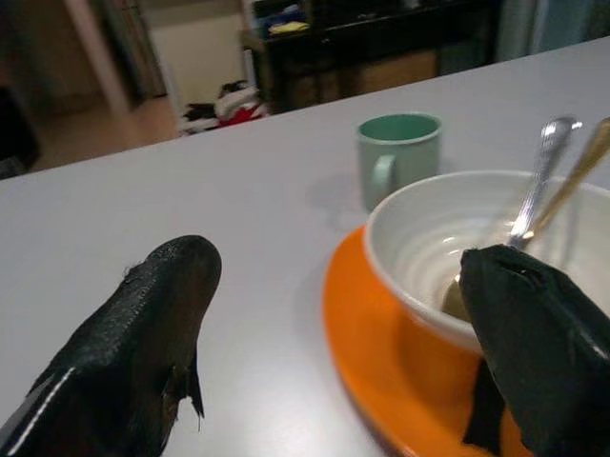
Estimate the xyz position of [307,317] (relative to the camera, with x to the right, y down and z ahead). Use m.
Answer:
(0.000, 0.061, 0.274)

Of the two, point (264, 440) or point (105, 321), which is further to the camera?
point (264, 440)

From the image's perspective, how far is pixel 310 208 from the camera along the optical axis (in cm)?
40.3

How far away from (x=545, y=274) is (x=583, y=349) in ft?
0.055

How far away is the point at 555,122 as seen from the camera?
274 millimetres

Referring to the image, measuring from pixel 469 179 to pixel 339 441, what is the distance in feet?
0.624

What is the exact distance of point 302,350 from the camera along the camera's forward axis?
0.825 feet

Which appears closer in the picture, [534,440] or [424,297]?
[534,440]

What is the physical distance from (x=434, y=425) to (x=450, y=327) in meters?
0.061

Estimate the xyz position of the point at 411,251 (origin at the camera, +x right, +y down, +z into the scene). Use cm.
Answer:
(6.9, 1.5, 26.1)

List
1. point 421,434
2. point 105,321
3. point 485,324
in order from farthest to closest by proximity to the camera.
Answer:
point 421,434
point 485,324
point 105,321

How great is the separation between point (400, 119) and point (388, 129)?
15mm

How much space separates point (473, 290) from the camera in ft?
0.309

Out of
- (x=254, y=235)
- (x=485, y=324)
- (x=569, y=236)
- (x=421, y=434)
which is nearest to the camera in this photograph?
(x=485, y=324)

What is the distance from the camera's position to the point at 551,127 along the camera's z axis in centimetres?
27.6

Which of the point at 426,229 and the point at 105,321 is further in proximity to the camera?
the point at 426,229

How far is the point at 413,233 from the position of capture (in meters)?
0.266

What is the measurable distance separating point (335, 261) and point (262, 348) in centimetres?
8.4

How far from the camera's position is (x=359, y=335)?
24.2 cm

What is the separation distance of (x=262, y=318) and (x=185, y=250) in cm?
20.5

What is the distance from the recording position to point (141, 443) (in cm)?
6.5

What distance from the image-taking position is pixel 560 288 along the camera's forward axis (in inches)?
2.77

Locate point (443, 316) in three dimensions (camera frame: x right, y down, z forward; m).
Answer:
(0.058, 0.037, 0.167)
